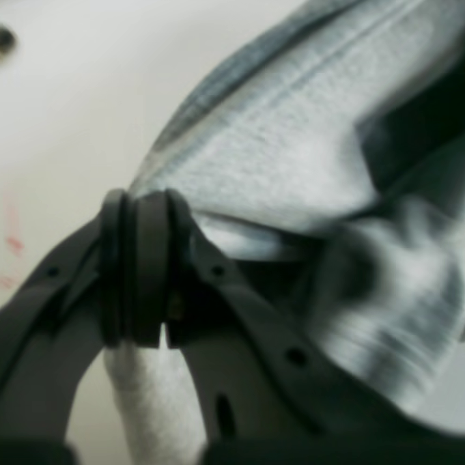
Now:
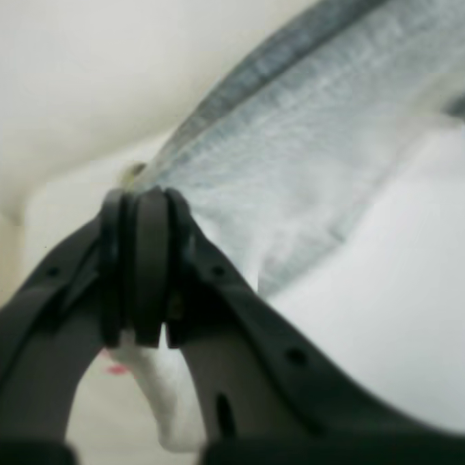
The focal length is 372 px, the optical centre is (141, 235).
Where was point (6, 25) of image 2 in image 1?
out of view
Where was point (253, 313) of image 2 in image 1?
on the gripper
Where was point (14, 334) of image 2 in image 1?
on the gripper
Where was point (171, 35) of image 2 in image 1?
out of view
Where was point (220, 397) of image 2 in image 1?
on the gripper
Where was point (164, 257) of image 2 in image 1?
on the gripper
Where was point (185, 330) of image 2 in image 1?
on the gripper
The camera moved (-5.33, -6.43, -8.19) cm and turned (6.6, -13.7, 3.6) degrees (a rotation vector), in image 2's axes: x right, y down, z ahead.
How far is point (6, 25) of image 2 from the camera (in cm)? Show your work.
Match in image 1: out of view, so can't triangulate
Depth by eye ~ 41.9 cm
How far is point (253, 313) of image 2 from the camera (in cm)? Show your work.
Match in image 1: it moves with the camera, so can't triangulate
Depth by eye ~ 7.2 cm
